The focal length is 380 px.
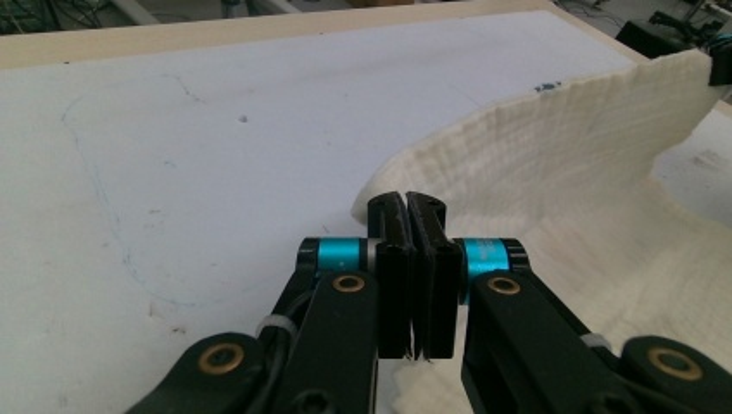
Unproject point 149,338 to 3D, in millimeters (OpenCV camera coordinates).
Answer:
(-88, 54, 151)

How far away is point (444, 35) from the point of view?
0.413m

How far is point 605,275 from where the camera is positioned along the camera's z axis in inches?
9.03

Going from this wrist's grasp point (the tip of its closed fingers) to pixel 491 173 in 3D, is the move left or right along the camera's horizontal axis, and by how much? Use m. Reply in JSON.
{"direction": "right", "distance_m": 0.054}

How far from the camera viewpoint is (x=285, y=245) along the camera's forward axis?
194mm

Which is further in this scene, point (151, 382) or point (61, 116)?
point (61, 116)

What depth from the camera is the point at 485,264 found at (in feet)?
0.273

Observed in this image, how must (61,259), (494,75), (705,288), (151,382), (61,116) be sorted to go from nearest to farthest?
(151,382) < (61,259) < (61,116) < (705,288) < (494,75)

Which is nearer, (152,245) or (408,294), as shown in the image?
(408,294)

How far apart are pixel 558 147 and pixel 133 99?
26.1cm

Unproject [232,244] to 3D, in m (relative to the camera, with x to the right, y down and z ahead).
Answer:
(-0.067, 0.018, 0.187)

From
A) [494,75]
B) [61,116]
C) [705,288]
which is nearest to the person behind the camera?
[61,116]

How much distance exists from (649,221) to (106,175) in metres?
0.353

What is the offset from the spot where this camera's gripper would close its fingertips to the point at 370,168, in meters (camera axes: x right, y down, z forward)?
(-0.007, -0.033, 0.133)

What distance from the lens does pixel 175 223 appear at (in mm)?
188

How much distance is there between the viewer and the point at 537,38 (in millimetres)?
472

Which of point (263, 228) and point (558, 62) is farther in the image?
point (558, 62)

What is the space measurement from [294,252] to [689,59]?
25.1cm

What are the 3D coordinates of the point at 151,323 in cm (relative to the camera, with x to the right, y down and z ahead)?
(-9.0, 4.8, 15.5)

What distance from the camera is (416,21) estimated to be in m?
0.425

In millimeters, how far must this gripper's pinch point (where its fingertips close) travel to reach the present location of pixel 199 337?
101

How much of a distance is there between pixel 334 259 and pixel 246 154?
0.165 m

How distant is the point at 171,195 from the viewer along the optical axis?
198 millimetres

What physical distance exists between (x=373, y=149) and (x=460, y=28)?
264 millimetres

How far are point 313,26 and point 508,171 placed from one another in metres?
0.258

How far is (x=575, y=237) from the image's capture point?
242 millimetres

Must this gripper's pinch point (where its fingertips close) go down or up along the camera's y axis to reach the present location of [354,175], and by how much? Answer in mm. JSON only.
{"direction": "up", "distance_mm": 28}
